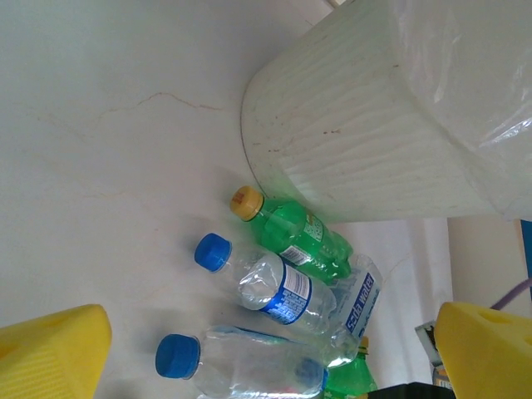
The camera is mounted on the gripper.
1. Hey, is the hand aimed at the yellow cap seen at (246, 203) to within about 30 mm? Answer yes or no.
No.
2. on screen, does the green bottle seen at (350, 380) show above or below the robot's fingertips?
Below.
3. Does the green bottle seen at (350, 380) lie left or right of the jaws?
right
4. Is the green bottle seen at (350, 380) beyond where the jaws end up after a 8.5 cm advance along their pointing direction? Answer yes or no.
Yes.
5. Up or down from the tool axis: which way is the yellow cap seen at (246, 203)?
down
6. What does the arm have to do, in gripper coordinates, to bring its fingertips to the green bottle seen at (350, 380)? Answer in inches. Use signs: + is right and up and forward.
3.6, -10.6, 6.8
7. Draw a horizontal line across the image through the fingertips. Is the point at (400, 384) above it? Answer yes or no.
No.
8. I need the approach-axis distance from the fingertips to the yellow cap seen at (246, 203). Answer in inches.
8.0
